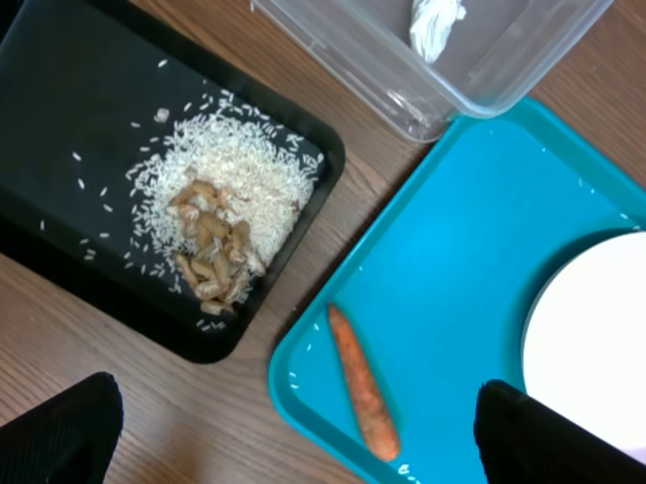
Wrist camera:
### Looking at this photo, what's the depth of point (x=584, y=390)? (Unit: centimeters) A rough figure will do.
I'd say 36 cm.

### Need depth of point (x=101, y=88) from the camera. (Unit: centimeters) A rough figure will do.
Point (x=101, y=88) sits about 31 cm away.

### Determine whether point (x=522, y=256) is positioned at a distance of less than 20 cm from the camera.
no

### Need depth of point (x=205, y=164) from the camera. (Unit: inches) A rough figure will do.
I'd estimate 12 in.

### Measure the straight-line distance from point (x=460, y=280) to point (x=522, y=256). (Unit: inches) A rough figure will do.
I get 2 in.

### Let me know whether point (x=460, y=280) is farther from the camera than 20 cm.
yes

